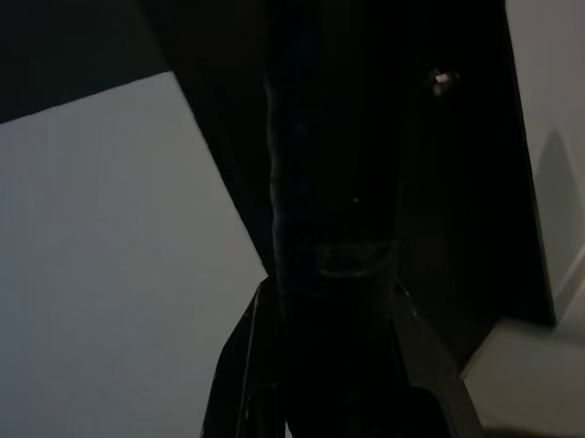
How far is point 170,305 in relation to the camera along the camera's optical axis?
452 millimetres

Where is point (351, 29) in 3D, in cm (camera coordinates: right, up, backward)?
(1.1, 3.4, -6.6)

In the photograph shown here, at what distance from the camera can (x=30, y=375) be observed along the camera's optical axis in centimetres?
37.1

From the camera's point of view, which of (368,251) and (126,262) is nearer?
(368,251)

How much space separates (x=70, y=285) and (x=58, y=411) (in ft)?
0.437

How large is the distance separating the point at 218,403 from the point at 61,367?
41.8 centimetres

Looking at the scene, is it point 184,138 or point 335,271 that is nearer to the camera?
point 335,271

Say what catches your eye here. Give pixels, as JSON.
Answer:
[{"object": "dark pole", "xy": [319, 182]}]

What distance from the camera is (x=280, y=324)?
0.073 m

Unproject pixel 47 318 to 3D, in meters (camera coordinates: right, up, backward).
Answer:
(-0.250, -0.106, -0.376)

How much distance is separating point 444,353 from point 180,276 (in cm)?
42.3

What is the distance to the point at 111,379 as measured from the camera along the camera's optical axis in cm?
41.6

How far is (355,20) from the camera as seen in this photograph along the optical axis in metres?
0.066

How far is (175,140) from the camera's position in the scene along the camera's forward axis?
0.447m

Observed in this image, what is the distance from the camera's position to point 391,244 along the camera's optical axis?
0.213 ft

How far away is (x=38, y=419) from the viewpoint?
377 millimetres

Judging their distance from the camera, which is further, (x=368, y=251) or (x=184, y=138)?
(x=184, y=138)

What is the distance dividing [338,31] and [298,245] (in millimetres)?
39
